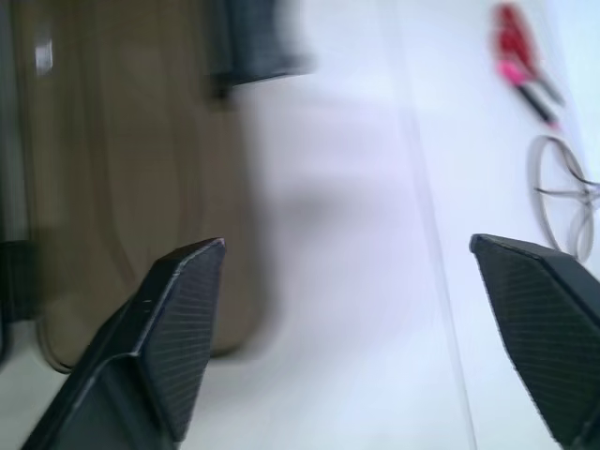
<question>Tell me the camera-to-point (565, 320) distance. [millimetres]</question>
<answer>64 millimetres</answer>
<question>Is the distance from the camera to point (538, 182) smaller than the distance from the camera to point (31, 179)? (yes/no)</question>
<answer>No</answer>
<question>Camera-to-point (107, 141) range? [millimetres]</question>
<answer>177 millimetres</answer>
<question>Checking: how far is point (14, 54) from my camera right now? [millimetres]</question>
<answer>162 millimetres</answer>
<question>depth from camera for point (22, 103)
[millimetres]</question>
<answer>161 millimetres</answer>
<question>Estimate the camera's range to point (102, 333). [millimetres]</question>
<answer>60 millimetres</answer>
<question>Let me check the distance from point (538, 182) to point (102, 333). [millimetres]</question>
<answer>552 millimetres</answer>
